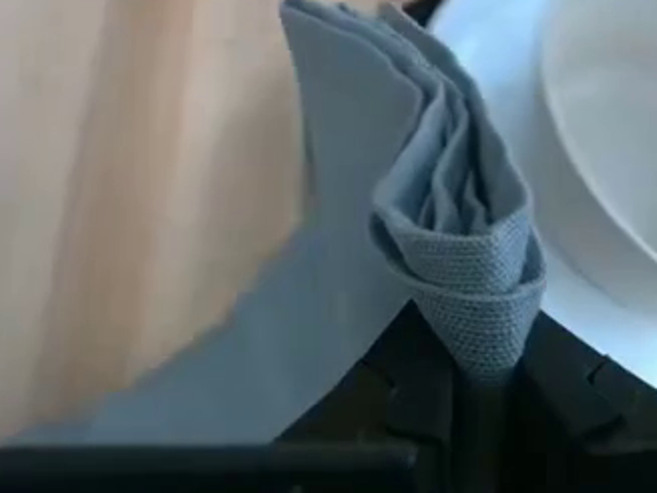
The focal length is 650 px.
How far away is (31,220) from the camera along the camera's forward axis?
239mm

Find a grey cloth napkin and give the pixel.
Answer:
(376, 143)

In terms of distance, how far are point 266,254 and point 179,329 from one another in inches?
1.57

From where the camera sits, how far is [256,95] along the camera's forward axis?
275mm

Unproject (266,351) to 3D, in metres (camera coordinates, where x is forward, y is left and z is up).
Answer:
(0.220, 0.019, -0.033)

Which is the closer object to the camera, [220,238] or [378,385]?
[378,385]

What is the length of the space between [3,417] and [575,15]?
0.813 feet

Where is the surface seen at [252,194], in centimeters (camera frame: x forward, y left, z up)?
(25.7, 2.8, 2.0)

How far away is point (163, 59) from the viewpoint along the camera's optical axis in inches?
10.76

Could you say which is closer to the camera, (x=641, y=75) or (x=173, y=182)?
(x=173, y=182)

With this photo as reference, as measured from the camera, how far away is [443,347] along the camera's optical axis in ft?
0.260

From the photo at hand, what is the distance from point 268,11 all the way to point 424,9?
0.231 ft

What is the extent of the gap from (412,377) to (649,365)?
0.722 ft

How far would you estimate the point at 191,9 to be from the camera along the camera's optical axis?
0.285 metres

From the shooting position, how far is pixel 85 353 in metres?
0.225

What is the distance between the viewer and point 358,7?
0.303 meters

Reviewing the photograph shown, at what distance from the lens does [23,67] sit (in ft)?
0.853

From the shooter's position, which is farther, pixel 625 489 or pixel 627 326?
pixel 627 326
